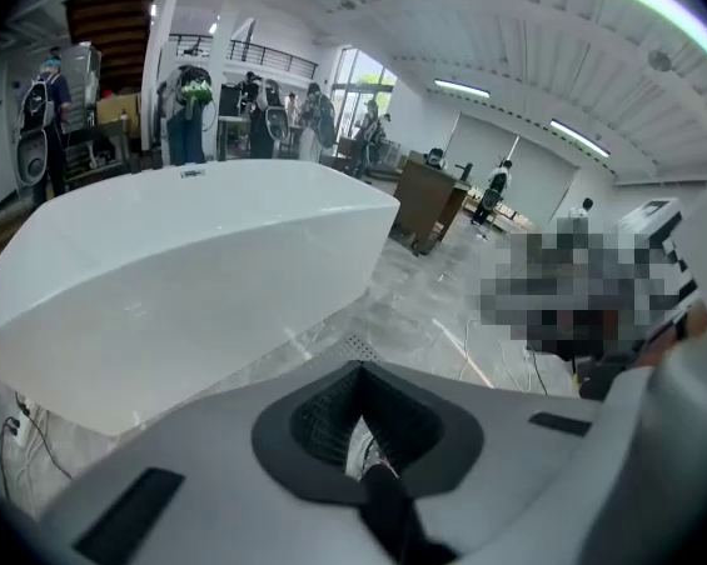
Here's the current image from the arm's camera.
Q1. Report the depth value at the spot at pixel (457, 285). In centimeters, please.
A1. 145.1

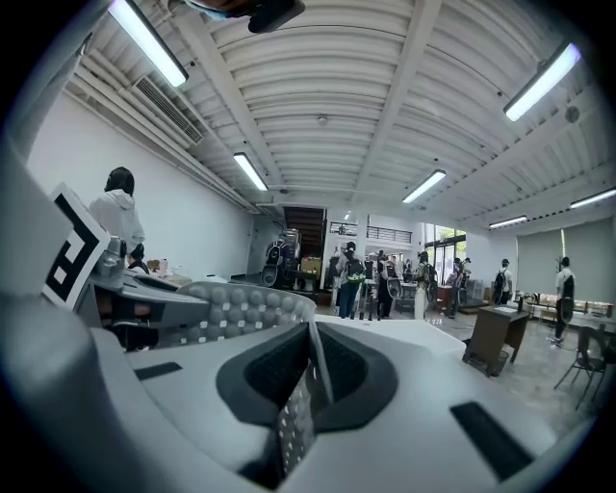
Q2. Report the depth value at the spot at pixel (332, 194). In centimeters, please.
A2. 344.7

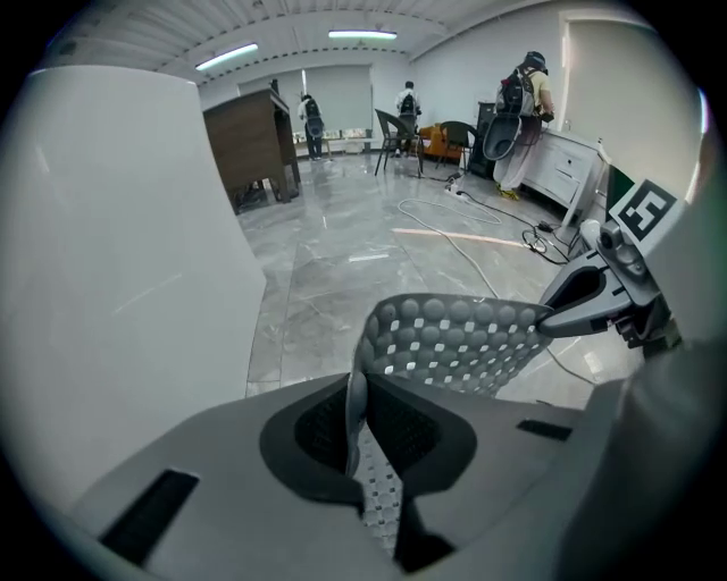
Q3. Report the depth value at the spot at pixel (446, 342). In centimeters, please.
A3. 15.9

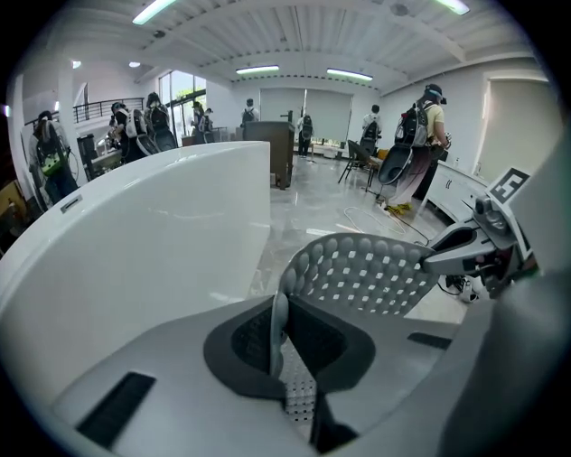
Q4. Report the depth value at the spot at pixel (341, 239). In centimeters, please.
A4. 15.2

